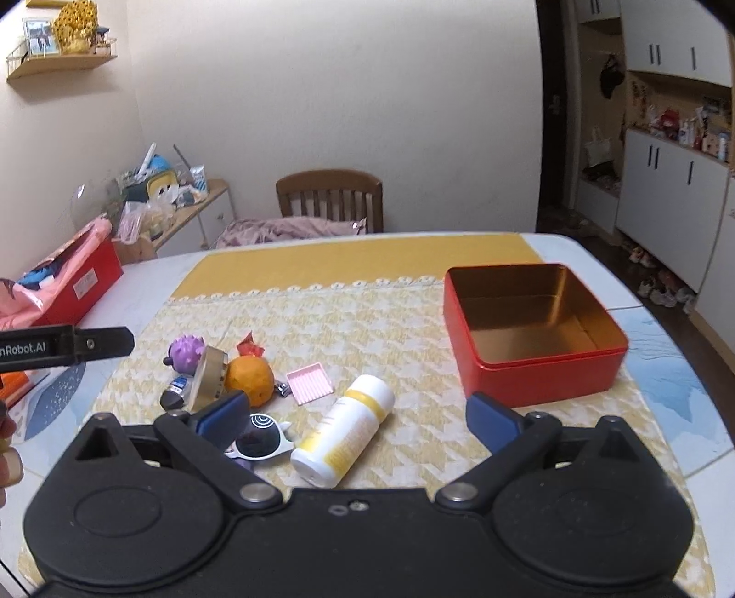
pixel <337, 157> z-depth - 48 inches
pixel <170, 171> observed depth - 41 inches
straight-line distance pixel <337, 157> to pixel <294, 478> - 47 inches
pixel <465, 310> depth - 18 inches
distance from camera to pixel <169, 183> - 41 inches
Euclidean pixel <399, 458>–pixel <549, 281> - 13 inches
